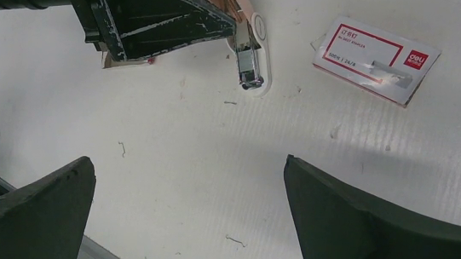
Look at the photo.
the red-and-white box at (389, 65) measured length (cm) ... 7
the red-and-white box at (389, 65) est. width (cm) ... 4
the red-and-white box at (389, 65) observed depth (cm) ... 21
